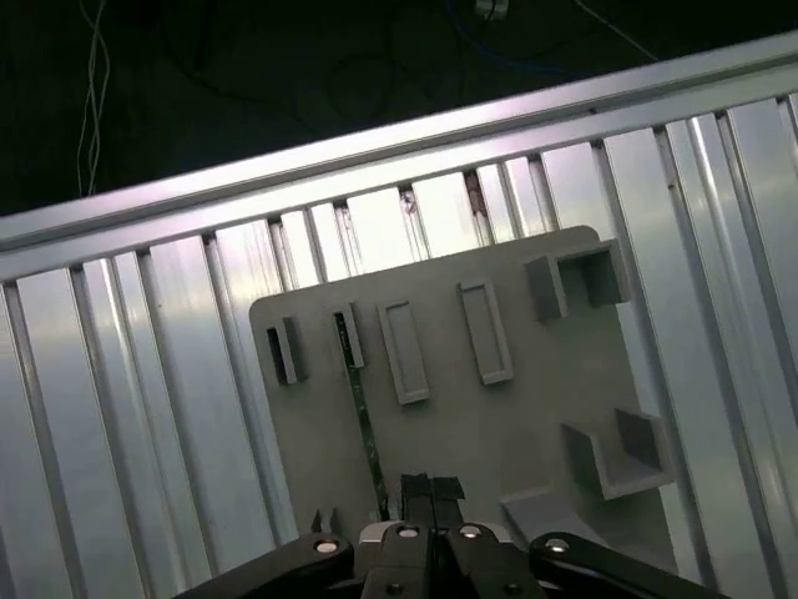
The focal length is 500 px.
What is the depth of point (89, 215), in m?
0.286
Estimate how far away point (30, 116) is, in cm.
114.5
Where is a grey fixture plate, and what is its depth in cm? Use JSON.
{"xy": [478, 414], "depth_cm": 28.1}
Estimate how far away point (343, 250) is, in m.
0.293
